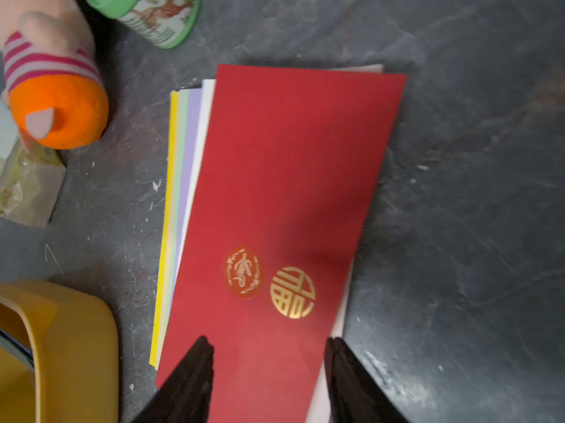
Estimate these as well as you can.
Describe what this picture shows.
A red envelope with gold emblems lies on a stack of pale and yellow paper items on a dark grey surface, with a yellow container, a plush-looking toy and a green-and-white object along the left and top, and two dark gripper fingers at the bottom.
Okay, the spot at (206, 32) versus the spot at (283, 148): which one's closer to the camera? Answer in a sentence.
Of the two, the spot at (206, 32) and the spot at (283, 148), the one nearest the camera is the spot at (283, 148).
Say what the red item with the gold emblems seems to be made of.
Paper or thin card
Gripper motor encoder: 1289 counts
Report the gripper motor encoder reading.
The gripper motor encoder reads 1289 counts.
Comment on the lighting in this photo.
Fairly dim, with soft reflections on the dark surface
